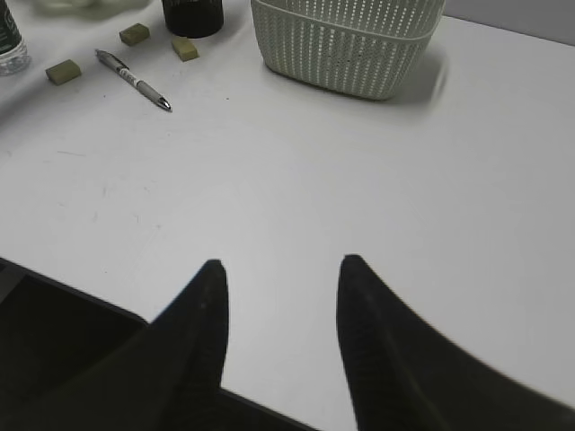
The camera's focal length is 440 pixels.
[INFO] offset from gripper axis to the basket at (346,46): 7.1 cm to the right, then 2.8 cm up
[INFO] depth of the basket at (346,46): 46.1 cm
